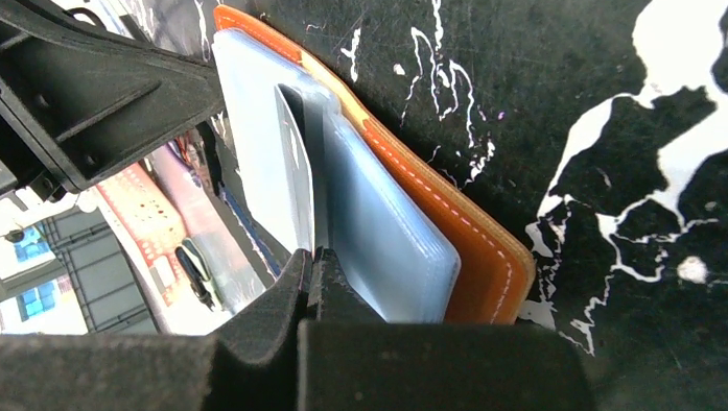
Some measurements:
The estimated depth of pixel (366, 402) from the camera is 0.031 m.
Pixel (166, 70) sits 0.190 m from the camera.
The segment joining pixel (421, 159) and the card at (295, 159) has a length of 0.043 m.
The card at (295, 159) is farther from the camera than pixel (625, 310) by 0.055 m.
